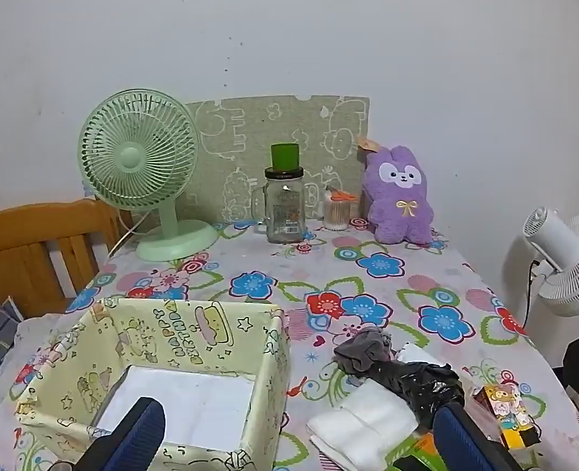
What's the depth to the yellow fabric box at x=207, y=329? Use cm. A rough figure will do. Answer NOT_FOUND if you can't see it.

Around 29cm

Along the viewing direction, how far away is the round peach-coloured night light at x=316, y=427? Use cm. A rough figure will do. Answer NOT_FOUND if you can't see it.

NOT_FOUND

